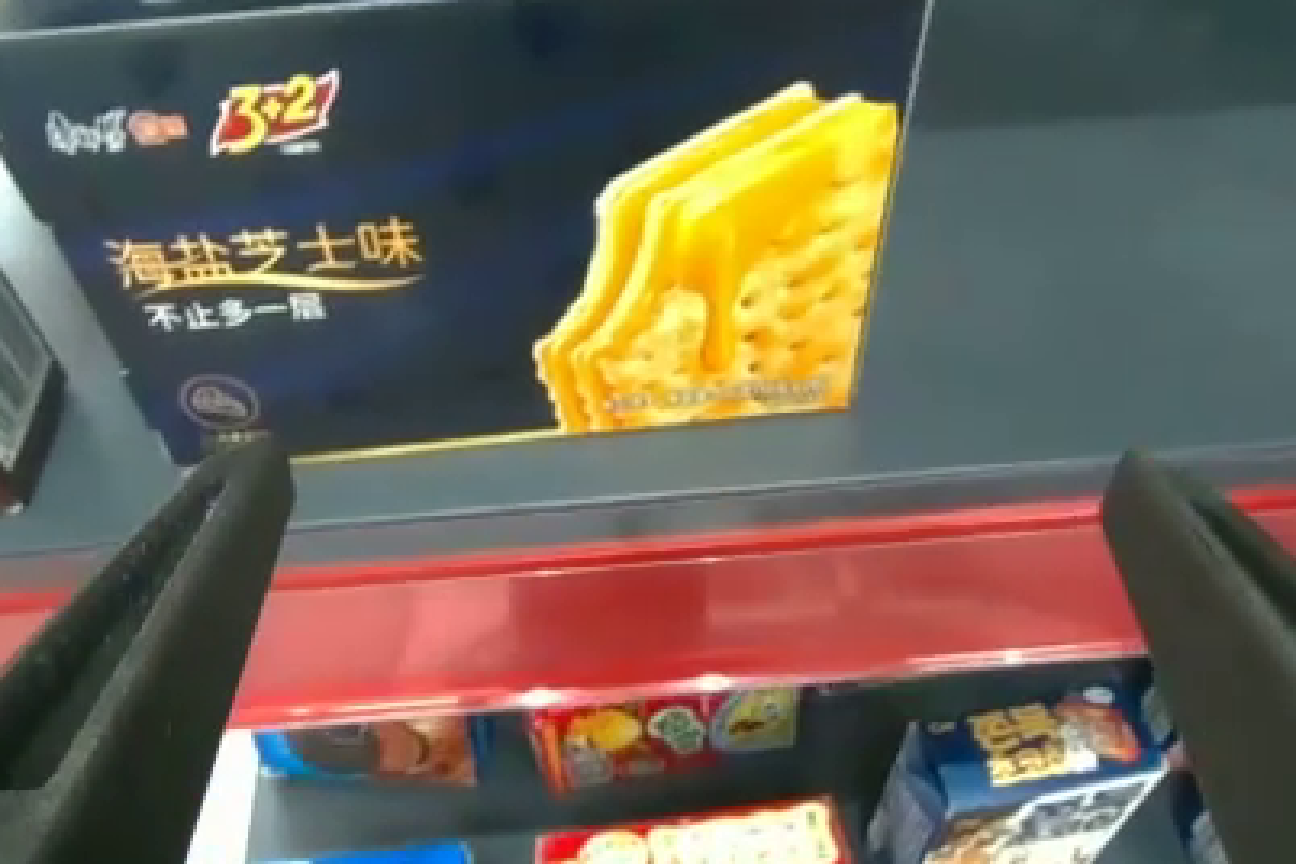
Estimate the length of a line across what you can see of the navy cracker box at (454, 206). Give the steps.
Real span ~ 15.0 cm
Edge pixels: (37, 206), (884, 206)
Span in pixels = 884 - 37 = 847 px
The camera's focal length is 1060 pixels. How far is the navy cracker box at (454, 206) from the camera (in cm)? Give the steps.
Depth = focal length * real span / span in pixels = 1060 * 15.0 / 847 = 18.8 cm
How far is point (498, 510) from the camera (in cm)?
22.3
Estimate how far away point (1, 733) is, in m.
0.08
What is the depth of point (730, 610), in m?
0.23
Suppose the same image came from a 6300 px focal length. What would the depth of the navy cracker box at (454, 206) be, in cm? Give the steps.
Depth = focal length * real span / span in pixels = 6300 * 15.0 / 847 = 111.6 cm
